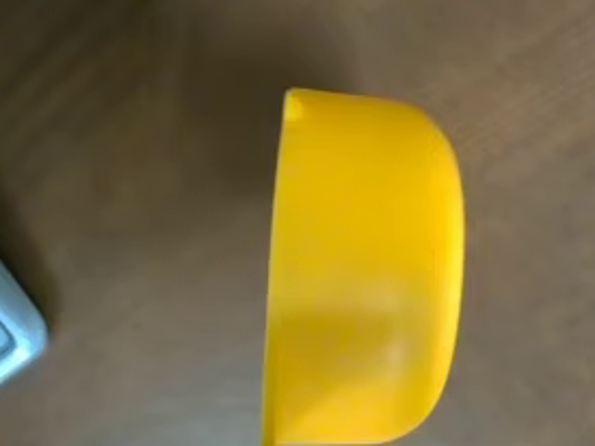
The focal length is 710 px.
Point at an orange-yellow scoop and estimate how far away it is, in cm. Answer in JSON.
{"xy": [364, 286], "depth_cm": 10.3}
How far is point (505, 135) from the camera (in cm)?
17.5
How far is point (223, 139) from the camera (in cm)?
21.2
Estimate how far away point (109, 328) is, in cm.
25.9
